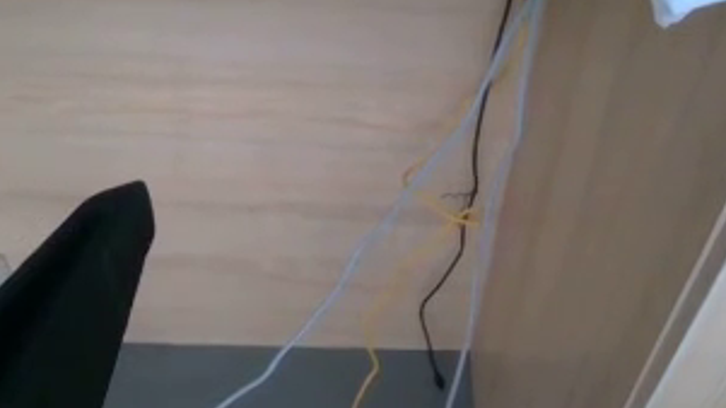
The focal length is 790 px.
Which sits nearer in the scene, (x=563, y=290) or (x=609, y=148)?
(x=609, y=148)

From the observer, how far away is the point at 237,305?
4.323ft

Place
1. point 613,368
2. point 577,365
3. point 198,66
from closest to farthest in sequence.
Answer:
point 613,368, point 577,365, point 198,66

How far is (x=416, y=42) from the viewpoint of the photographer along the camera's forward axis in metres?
0.960

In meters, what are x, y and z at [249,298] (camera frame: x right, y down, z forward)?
(-0.177, 0.153, 1.301)

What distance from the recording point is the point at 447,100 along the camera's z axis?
101.2 cm

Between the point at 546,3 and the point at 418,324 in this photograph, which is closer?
the point at 546,3

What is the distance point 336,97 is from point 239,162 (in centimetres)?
17.5

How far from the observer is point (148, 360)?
137.7 cm

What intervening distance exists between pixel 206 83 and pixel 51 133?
0.768 feet

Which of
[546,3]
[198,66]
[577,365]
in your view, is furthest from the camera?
[198,66]

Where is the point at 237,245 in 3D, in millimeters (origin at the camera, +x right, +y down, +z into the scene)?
(-183, 64, 1219)

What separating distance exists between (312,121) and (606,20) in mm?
450

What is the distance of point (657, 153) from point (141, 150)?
72.8cm

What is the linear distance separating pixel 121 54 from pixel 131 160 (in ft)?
0.553

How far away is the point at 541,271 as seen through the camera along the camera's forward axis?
34.89 inches

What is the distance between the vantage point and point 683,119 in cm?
53.8

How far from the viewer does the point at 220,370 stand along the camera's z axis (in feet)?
4.449

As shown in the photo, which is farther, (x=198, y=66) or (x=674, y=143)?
(x=198, y=66)

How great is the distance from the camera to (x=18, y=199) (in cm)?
117.9

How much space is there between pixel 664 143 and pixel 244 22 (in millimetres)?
549

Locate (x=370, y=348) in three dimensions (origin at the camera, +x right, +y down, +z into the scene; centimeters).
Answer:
(1.6, 24.8, 136.1)

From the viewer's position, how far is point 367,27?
3.122 ft
